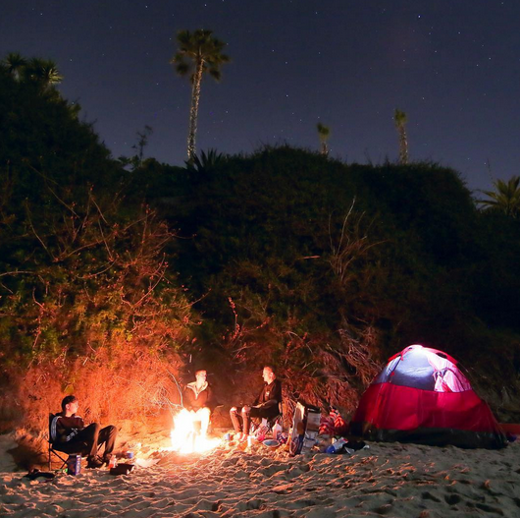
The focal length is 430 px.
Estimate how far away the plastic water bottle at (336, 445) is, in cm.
610.2
